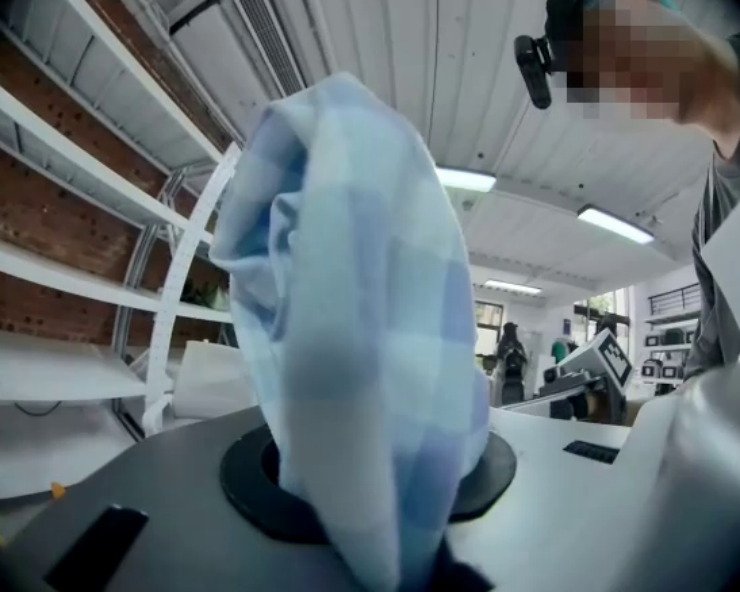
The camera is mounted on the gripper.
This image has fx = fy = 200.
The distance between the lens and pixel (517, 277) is 361.2 centimeters.
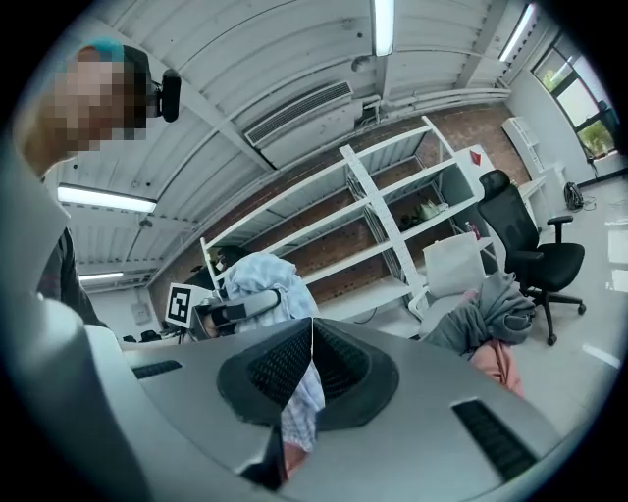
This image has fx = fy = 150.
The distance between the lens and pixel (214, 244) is 162.2 centimeters.
